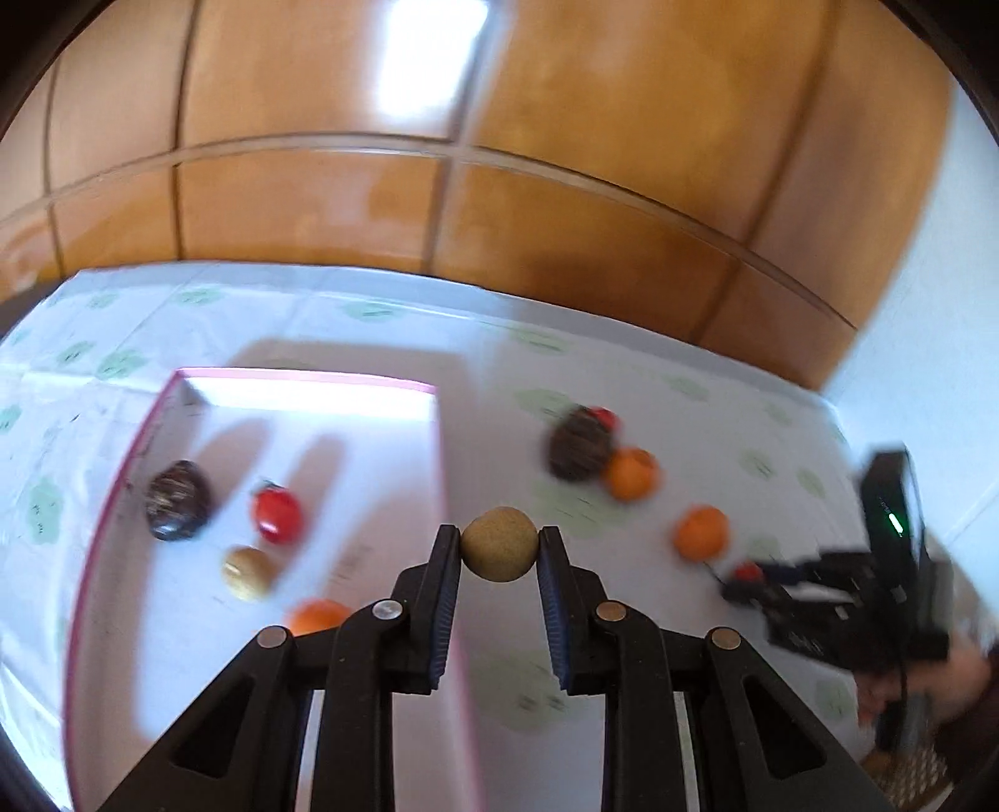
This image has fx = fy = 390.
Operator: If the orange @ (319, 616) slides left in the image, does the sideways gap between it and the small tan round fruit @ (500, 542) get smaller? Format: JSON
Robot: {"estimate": "no"}
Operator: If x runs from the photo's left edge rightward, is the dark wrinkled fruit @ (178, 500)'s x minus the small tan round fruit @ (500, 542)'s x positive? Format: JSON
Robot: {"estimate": "no"}
